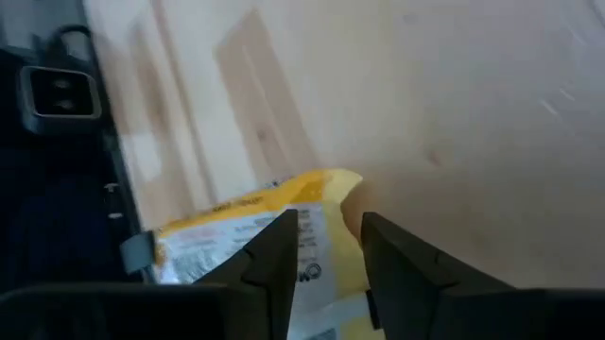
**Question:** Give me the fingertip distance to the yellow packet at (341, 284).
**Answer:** 2.2 centimeters

